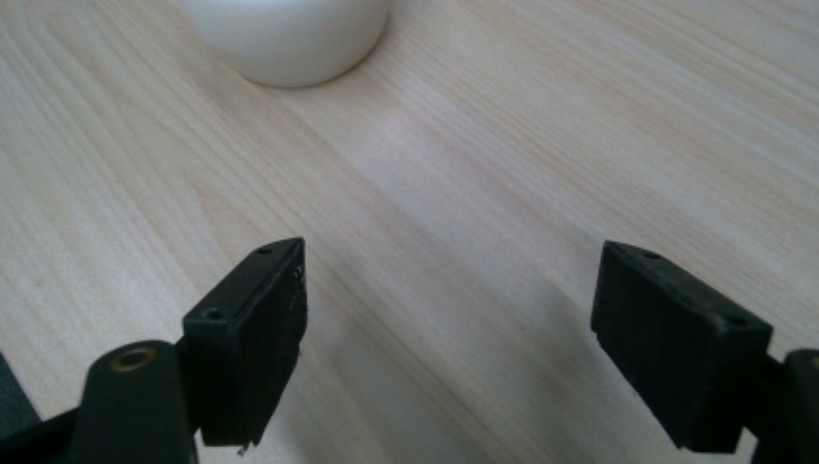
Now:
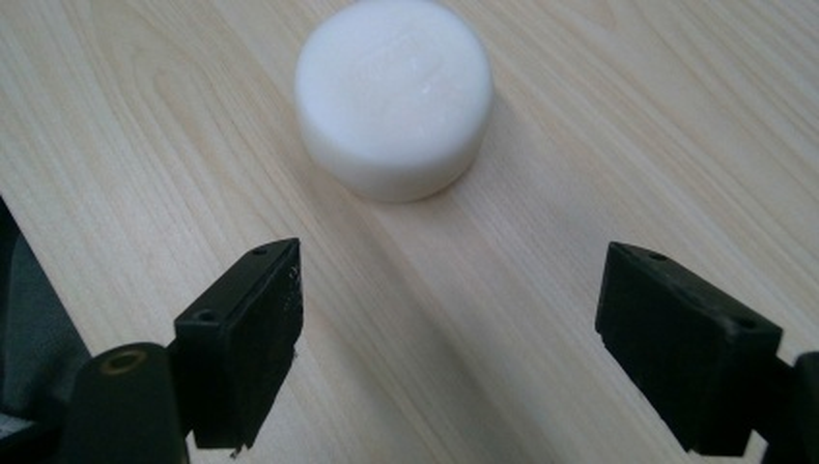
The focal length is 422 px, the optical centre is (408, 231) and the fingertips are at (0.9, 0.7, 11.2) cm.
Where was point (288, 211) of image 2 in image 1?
[191, 115]
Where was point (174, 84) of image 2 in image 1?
[70, 22]
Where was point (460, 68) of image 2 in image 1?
out of view
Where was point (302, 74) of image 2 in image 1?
out of view
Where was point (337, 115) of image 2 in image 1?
out of view
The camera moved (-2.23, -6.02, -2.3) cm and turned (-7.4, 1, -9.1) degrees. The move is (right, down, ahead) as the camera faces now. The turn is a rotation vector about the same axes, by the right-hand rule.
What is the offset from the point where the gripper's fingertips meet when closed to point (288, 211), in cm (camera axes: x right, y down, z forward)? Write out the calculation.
Same point in image 1: (191, 115)
Lens distortion: small
With the camera's turn undone = (191, 115) rotated by (7.4, -1, 9.1) degrees = (197, 16)
Disparity in y = 16 − 211 = -195 px
Pixels from centre = 16 − 231 = -215 px
Depth = (focal length × move down − pixels from centre × move ahead) ÷ disparity = (422 × (-6.02) − (-215) × (-2.3)) ÷ (-195) = (-2540.44 − 494.5) ÷ (-195) = -3034.94 ÷ (-195) = 15.6 cm
Right of the camera = (x − centre x) × depth ÷ focal length = (288 − 408) × 15.6 ÷ 422 = -4.4 cm
Down from the camera = (y − centre y) × depth ÷ focal length = (211 − 231) × 15.6 ÷ 422 = -0.7 cm
Offset = (right, down, depth) − fingertips = (-4.4, -0.7, 15.6) − (0.9, 0.7, 11.2) = (-5.3, -1.4, 4.4) cm
Between the fingers? no
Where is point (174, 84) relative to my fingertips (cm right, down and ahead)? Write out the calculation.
Same point in image 1: (70, 22)
Lens distortion: small
With the camera's turn undone = (70, 22) rotated by (7.4, -1, 9.1) degrees = (73, -113)
Disparity in y = -113 − 84 = -197 px
Pixels from centre = -113 − 231 = -344 px
Depth = (focal length × move down − pixels from centre × move ahead) ÷ disparity = (422 × (-6.02) − (-344) × (-2.3)) ÷ (-197) = (-2540.44 − 791.2) ÷ (-197) = -3331.64 ÷ (-197) = 16.9 cm
Right of the camera ≈ -9.5 cm
Down from the camera ≈ -6.0 cm
Offset = (right, down, depth) − fingertips = (-9.5, -6.0, 16.9) − (0.9, 0.7, 11.2) = (-10.4, -6.7, 5.7) cm
Between the fingers? no
